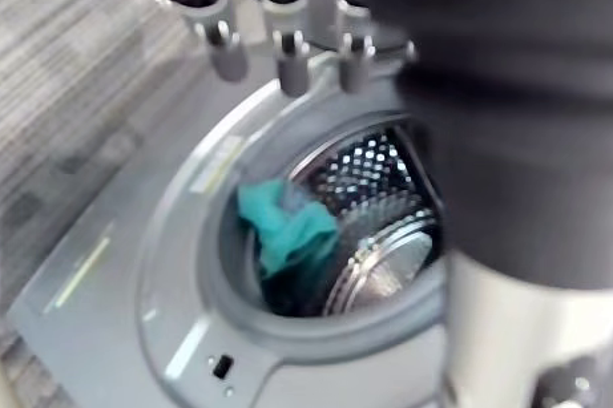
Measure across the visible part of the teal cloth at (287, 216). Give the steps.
Real size ~ 10.2 cm
Endpoints: (281, 180), (297, 267)
Apparent size = sqrt((297 - 281)**2 + (267 - 180)**2) = 88 px
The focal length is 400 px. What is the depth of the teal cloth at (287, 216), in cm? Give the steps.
Distance from the camera = focal length * real size / apparent size = 400 * 10.2 / 88 = 46.4 cm
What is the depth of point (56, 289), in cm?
50.1
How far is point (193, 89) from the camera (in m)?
0.703
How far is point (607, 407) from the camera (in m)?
0.181
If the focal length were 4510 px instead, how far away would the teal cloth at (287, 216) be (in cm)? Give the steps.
Distance from the camera = focal length * real size / apparent size = 4510 * 10.2 / 88 = 522.8 cm
